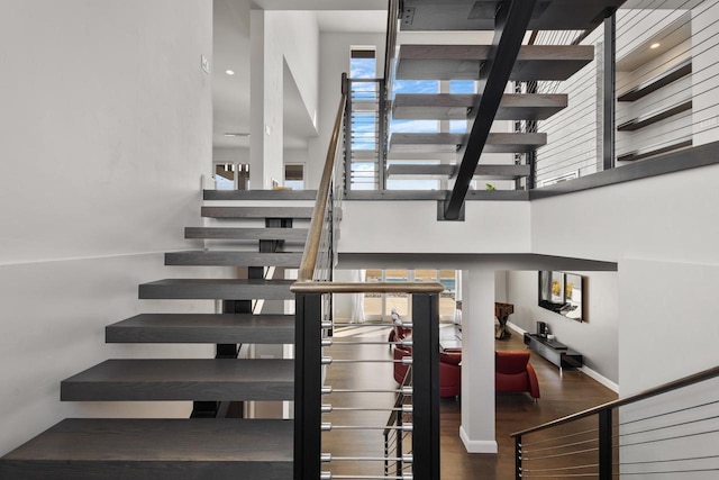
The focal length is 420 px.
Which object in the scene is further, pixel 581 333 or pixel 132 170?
pixel 581 333

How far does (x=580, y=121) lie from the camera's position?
6.25 m

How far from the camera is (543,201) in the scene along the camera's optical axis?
344 centimetres

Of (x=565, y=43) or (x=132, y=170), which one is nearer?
(x=132, y=170)

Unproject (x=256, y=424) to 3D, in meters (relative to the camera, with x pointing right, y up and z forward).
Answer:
(-0.43, -0.78, 1.76)

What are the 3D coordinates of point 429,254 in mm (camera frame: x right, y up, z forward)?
(738, -154, 4387)

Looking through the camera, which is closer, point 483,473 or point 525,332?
point 483,473

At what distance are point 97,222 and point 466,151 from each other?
2.24 meters

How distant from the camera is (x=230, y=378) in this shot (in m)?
1.86

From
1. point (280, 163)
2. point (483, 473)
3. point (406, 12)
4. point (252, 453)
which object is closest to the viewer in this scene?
point (252, 453)

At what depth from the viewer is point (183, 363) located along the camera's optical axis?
2.10 m

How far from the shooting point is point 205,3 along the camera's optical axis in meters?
3.77

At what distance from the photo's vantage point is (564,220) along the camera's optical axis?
10.1 ft

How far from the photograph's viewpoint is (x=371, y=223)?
3711 mm

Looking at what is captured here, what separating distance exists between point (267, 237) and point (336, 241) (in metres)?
0.50

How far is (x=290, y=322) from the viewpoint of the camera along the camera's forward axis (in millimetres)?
2238

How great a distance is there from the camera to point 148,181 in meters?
2.76

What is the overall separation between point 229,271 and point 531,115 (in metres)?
3.04

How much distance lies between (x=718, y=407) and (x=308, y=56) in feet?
27.8

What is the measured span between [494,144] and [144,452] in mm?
2786

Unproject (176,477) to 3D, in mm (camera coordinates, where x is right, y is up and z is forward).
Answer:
(-653, -847, 1491)

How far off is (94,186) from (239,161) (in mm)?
10856

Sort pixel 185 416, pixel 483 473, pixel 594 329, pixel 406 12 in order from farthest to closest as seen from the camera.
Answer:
pixel 594 329 > pixel 483 473 > pixel 185 416 > pixel 406 12
